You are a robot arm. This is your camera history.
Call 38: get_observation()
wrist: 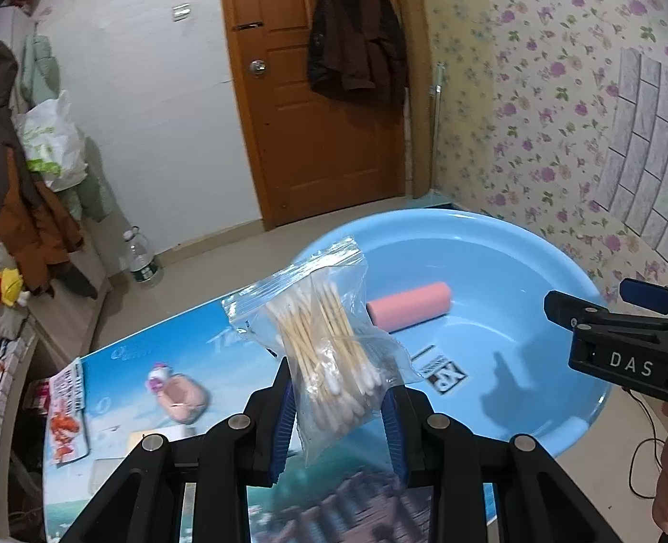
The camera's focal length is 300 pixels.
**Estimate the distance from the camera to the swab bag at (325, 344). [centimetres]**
11.2 centimetres

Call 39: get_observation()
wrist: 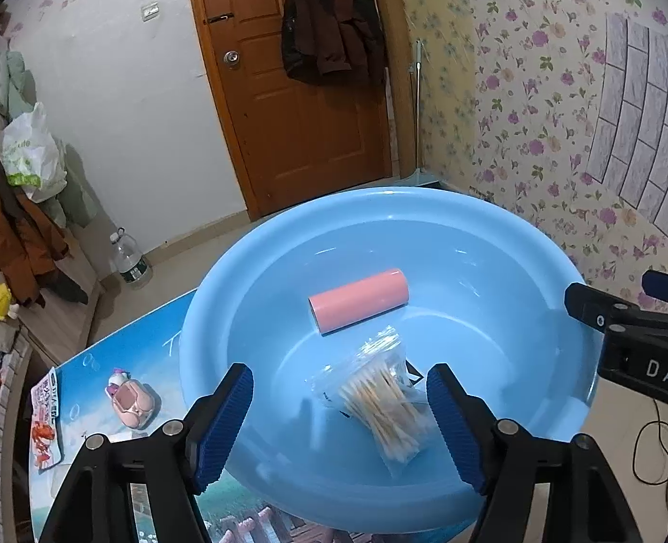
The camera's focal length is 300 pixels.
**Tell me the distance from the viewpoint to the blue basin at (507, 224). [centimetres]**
20.1 centimetres

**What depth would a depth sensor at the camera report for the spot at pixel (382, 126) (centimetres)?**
154.7 centimetres

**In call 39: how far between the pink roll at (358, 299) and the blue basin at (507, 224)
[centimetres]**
14.0 centimetres

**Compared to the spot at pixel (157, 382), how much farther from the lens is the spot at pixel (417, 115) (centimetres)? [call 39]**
105.9 centimetres

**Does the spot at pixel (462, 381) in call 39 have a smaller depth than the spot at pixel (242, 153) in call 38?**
yes

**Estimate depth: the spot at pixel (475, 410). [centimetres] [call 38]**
19.8 centimetres

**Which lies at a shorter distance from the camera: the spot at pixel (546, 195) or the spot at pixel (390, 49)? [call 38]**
the spot at pixel (546, 195)

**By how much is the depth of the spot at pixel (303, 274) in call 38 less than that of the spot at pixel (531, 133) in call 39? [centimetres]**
67.9 centimetres

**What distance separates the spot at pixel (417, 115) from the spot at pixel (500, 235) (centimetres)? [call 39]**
136.6 centimetres

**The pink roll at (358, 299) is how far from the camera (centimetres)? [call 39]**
24.7 centimetres

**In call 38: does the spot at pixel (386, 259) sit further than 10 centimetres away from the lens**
yes

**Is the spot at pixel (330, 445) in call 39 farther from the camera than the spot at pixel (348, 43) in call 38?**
no

